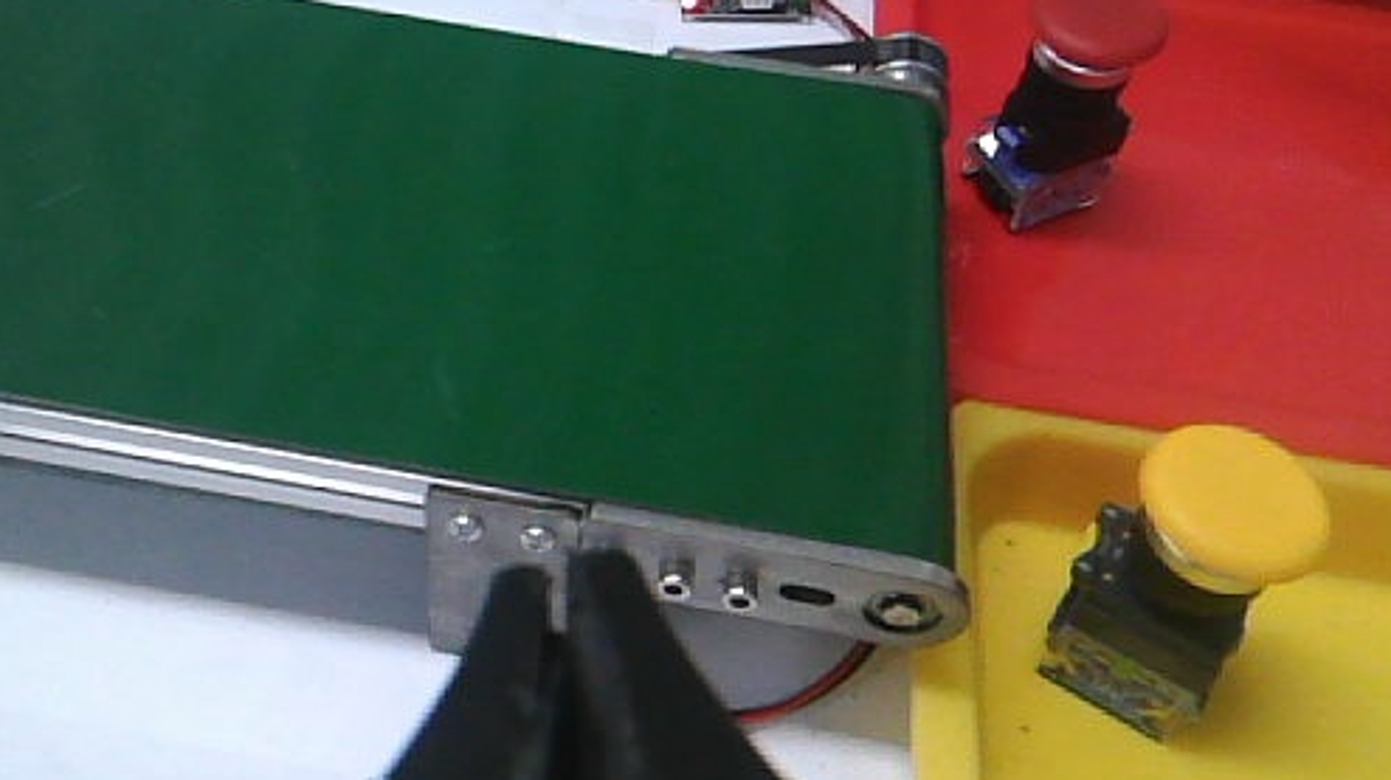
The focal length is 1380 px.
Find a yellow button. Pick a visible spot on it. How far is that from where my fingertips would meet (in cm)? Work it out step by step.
Where the fingertips would meet: pixel (587, 671), depth ≈ 11.7 cm
Yellow button: pixel (1240, 513), depth ≈ 28.6 cm
Forward = object depth − fingertip depth = 28.6 − 11.7 = 16.9 cm
Right of the fingertips ≈ 13.8 cm
Down from the fingertips ≈ 1.4 cm
Distance = √(forward² + right² + down²) = √(16.9² + 13.8² + 1.4²) = 21.9 cm
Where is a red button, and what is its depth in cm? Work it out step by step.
Location: (1102, 21)
Edges: (1034, 19), (1167, 19)
Size in pixels = 1167 − 1034 = 133 px
Real size ≈ 3.6 cm
Depth = focal length × real size / size in pixels = 1380 × 3.6 / 133 = 37.4 cm
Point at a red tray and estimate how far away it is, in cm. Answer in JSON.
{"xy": [1265, 266], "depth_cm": 43.5}
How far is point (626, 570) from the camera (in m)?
0.110
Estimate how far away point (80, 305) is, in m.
0.314
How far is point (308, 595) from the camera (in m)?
0.346
